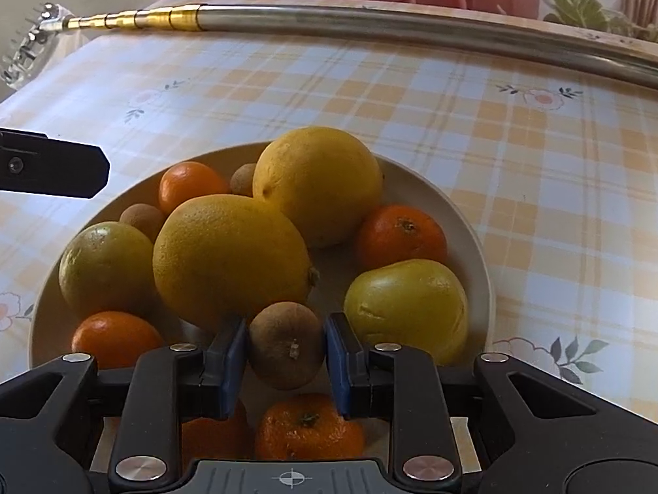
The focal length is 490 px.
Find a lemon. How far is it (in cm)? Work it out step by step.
Position in the image: (317, 174)
Edge pixels: (275, 140), (363, 219)
Span in the image = √((363 − 275)² + (219 − 140)²) = 118 px
Real span ≈ 5.2 cm
Distance from the camera = focal length × real span ÷ span in the image = 490 × 5.2 ÷ 118 = 21.6 cm
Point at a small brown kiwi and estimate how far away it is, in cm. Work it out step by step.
Position in the image: (284, 357)
Edge pixels: (286, 301), (286, 390)
Span in the image = 390 − 301 = 89 px
Real span ≈ 2.3 cm
Distance from the camera = focal length × real span ÷ span in the image = 490 × 2.3 ÷ 89 = 12.7 cm
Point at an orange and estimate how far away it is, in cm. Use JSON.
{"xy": [114, 336], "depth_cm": 17.1}
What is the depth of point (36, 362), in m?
0.18
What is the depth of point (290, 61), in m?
0.41
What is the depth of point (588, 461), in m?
0.05
